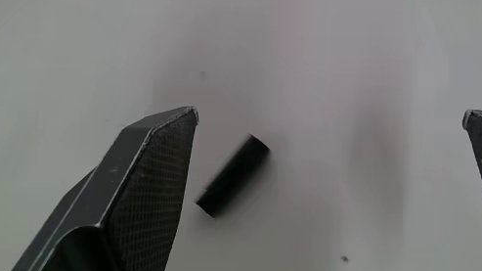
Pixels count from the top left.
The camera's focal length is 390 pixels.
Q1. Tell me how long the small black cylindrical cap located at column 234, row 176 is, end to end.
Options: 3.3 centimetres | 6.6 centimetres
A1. 3.3 centimetres

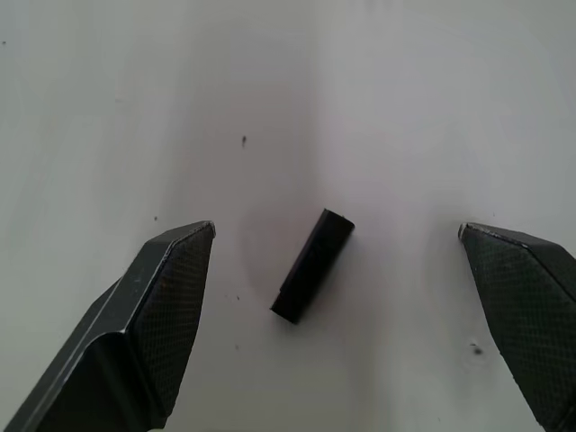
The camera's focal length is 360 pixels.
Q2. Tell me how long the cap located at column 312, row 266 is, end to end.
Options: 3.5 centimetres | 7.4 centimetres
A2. 3.5 centimetres

